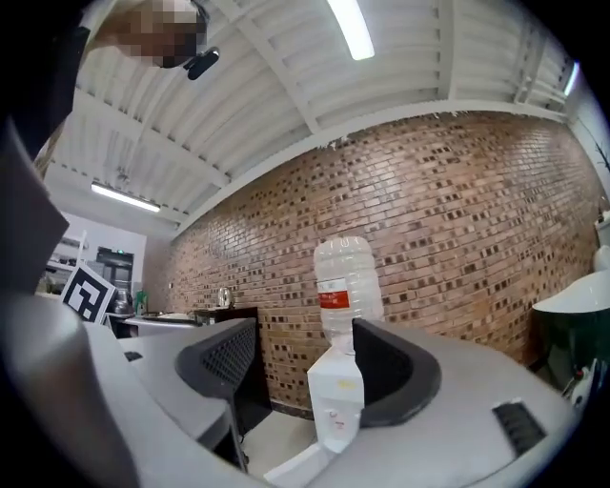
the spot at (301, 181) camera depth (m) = 1.28
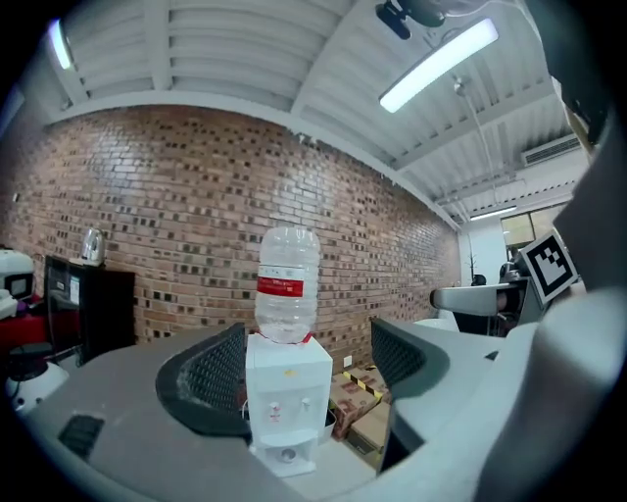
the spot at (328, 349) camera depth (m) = 1.06
